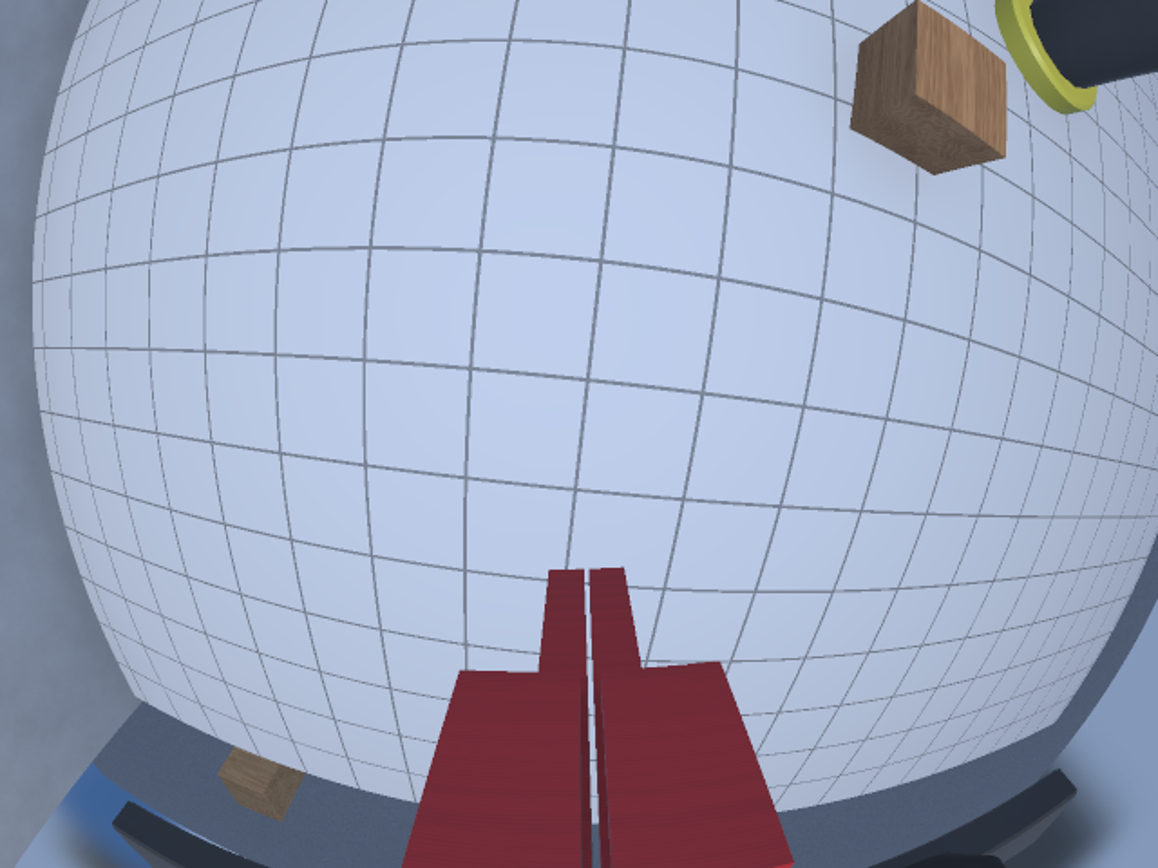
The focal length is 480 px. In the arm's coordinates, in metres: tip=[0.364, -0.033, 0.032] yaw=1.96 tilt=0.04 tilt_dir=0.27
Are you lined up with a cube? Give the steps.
Cube: pixel (930, 93)
Going straight down, the gripper lands at: (583, 461)
Gap right in the picture ≈ 0.128 m
Gap up in the picture ≈ 0.149 m
Picture right, in the arm's axes = (cos(yaw), sin(yaw)) = (cos(1.96), sin(1.96)) = (-0.379, 0.925)
Picture up, in the arm's axes = (-sin(yaw), cos(yaw)) = (-0.925, -0.379)
Move = gap right × picture right + gap up × picture up = 0.128 × (-0.379, 0.925) + 0.149 × (-0.925, -0.379) = (-0.186, 0.062) m
Goal = tip + move = (0.364, -0.033) + (-0.186, 0.062) = (0.178, 0.029) m
Length of the move = √((-0.186)² + 0.062²) = 0.196 m
Lined up (within 0.02 m)? 0.196 ≥ 0.02, so no
